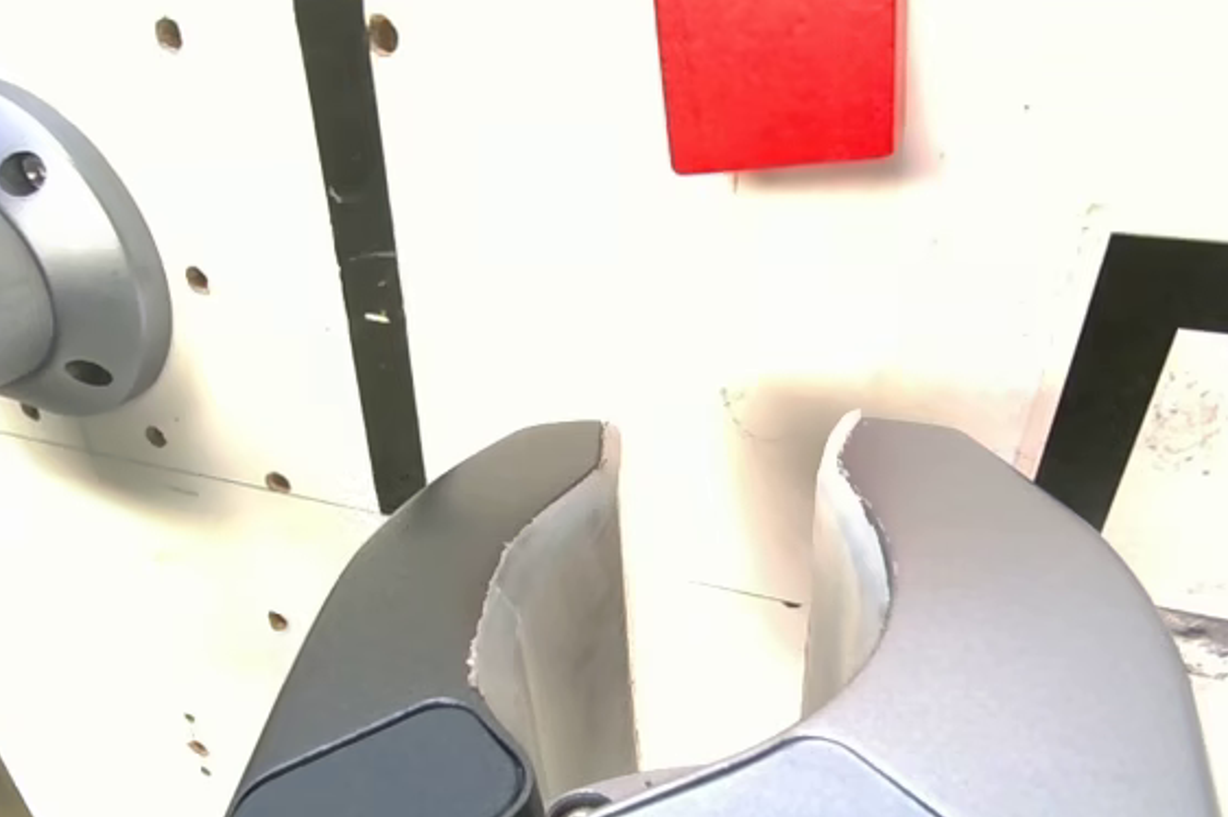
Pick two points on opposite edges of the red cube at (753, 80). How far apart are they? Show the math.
Real span ~ 4.1 cm
Edges: (663, 80), (903, 80)
Span in the image = 903 - 663 = 240 px
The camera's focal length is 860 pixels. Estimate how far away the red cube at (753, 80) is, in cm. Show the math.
Distance = focal length * real span / span in the image = 860 * 4.1 / 240 = 14.7 cm
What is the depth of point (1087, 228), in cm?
17.6
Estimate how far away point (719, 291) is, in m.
0.208
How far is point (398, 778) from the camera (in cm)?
6.9
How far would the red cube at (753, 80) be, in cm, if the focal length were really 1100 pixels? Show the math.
Distance = focal length * real span / span in the image = 1100 * 4.1 / 240 = 18.8 cm
